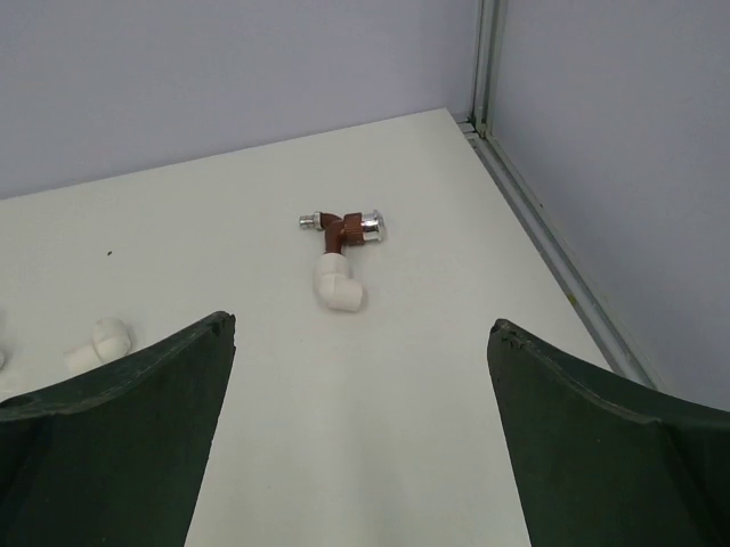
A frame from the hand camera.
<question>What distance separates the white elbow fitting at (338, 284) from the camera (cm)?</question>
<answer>45.6 centimetres.</answer>
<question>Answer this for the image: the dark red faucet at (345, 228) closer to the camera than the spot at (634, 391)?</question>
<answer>No.</answer>
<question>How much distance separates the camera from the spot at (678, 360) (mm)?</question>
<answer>404 millimetres.</answer>
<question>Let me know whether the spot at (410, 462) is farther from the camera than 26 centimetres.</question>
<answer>Yes.</answer>
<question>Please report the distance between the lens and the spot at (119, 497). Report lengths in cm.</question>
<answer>8.2 centimetres.</answer>
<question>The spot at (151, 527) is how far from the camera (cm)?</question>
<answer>9.4 centimetres.</answer>
